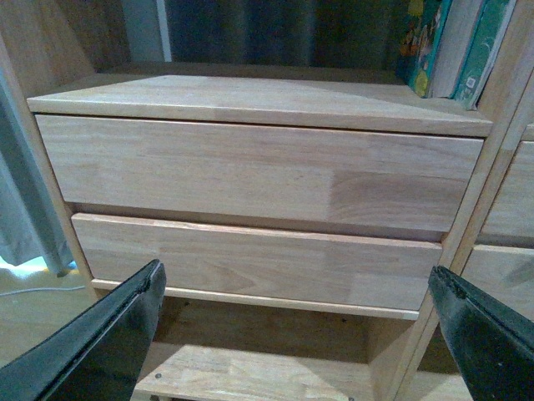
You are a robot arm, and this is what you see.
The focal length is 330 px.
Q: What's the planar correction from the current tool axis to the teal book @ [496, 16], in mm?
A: right: 238; up: 67
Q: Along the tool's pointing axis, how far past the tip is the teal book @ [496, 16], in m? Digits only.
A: 0.330
